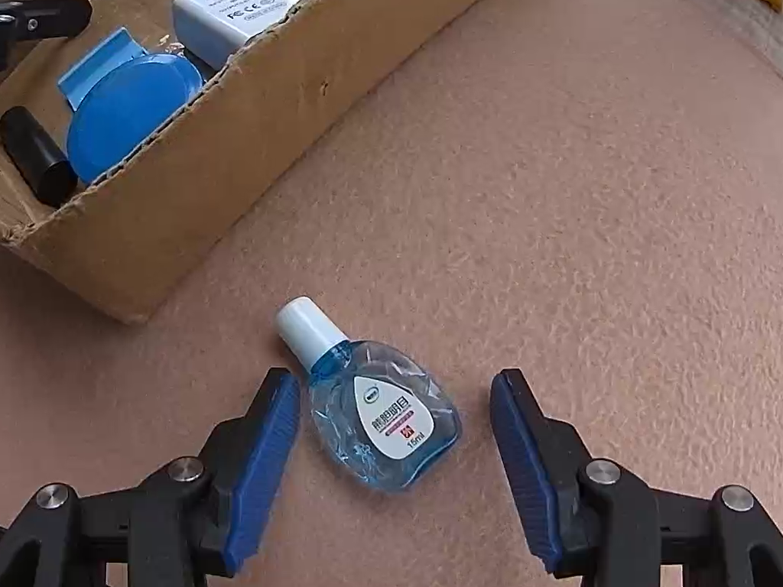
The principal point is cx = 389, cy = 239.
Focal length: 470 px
Where in 3D space is the small blue eye-drop bottle, relative to the camera? Use the camera axes x right, y forward, z up and give the answer in centimetres.
[-0.2, 10.7, -3.7]
